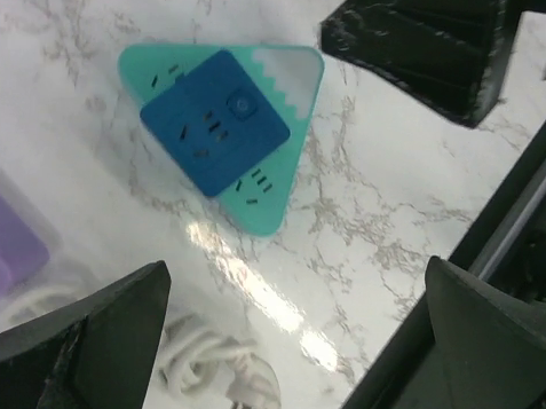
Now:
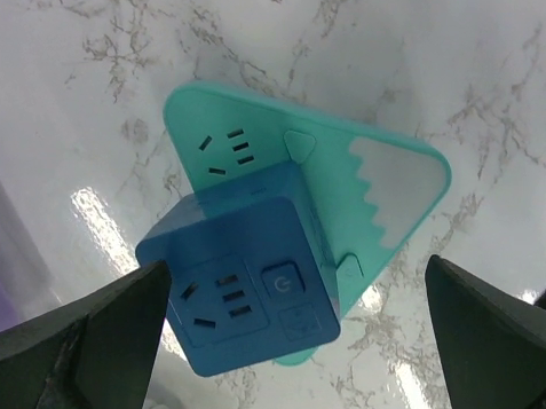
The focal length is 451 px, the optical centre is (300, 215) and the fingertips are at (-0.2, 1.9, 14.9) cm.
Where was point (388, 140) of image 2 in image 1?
[275, 46]
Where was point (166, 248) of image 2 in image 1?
[160, 105]
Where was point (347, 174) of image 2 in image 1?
[257, 76]
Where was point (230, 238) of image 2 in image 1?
[199, 90]
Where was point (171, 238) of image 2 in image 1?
[160, 98]
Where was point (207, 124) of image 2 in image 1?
[152, 66]
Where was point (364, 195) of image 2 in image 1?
[273, 86]
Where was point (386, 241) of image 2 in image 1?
[299, 114]
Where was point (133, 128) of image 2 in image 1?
[94, 102]
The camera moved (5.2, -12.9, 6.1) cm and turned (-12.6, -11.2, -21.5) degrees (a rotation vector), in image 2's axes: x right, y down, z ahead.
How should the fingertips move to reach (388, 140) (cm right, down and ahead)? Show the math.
Match in image 1: (275, 46)
Lens distortion: small
Corrected for the turn = (275, 46) rotated by (12.6, 11.2, 21.5) degrees = (458, -62)
Parallax in y = -62 - 140 = -202 px
Pixels from centre = -62 - 215 = -277 px
Depth = (focal length · move down - pixels from centre · move ahead) / parallax = (451 · (-12.9) - (-277) · 6.1) / (-202) = (-5817.9 - (-1689.7)) / (-202) = -4128.2 / (-202) = 20.4 cm
Right of the camera = (x - centre x) · depth / focal length = (388 - 300) · 20.4 / 451 = 4.0 cm
Down from the camera = (y - centre y) · depth / focal length = (140 - 215) · 20.4 / 451 = -3.4 cm
From the fingertips = (right, down, depth) - fingertips = (4.0, -3.4, 20.4) - (-0.2, 1.9, 14.9) = (4.2, -5.3, 5.5) cm
Between the fingers? no
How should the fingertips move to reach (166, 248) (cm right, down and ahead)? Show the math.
Match in image 1: (160, 105)
Lens distortion: small
Corrected for the turn = (160, 105) rotated by (12.6, 11.2, 21.5) degrees = (314, -32)
Parallax in y = -32 - 248 = -280 px
Pixels from centre = -32 - 215 = -247 px
Depth = (focal length · move down - pixels from centre · move ahead) / parallax = (451 · (-12.9) - (-247) · 6.1) / (-280) = (-5817.9 - (-1506.7)) / (-280) = -4311.2 / (-280) = 15.4 cm
Right of the camera = (x - centre x) · depth / focal length = (166 - 300) · 15.4 / 451 = -4.6 cm
Down from the camera = (y - centre y) · depth / focal length = (248 - 215) · 15.4 / 451 = 1.1 cm
From the fingertips = (right, down, depth) - fingertips = (-4.6, 1.1, 15.4) - (-0.2, 1.9, 14.9) = (-4.4, -0.8, 0.5) cm
Between the fingers? maybe
